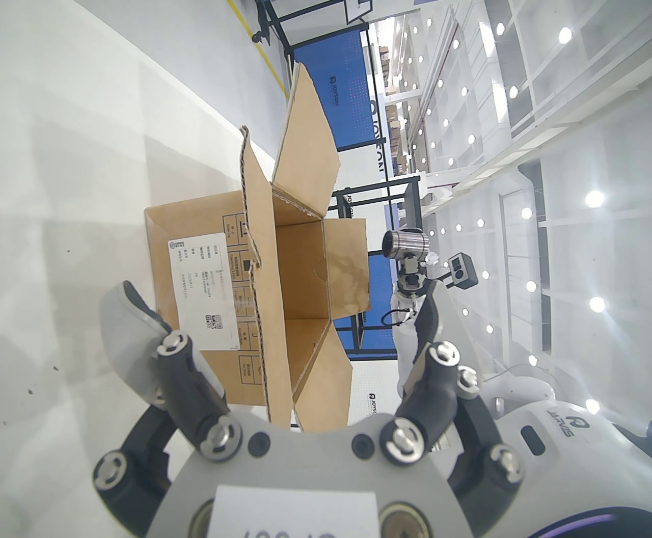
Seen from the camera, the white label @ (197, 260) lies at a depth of 26.4 centimeters.
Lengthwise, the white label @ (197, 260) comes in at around 12.7 centimeters.
